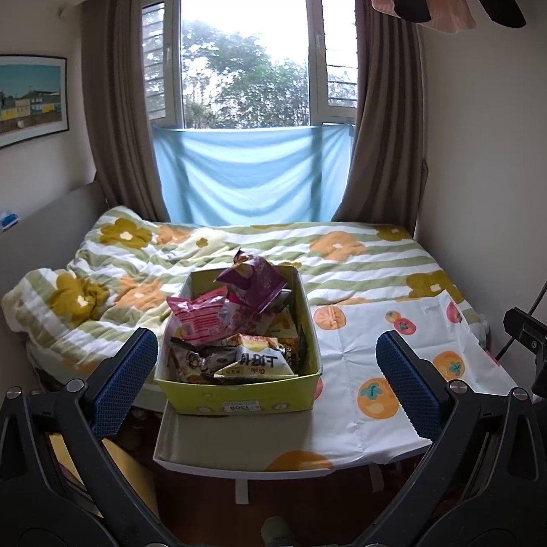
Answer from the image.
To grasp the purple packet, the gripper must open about 0.107 m.
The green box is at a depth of 0.348 m.
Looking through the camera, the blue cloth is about 1.605 m away.
